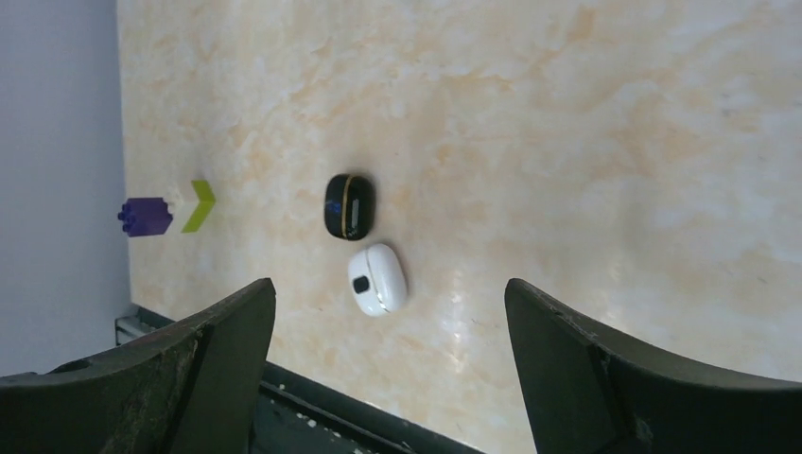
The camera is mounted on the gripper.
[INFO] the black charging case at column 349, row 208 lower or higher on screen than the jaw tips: higher
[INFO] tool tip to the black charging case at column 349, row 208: 175 millimeters
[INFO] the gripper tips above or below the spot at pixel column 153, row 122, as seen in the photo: below
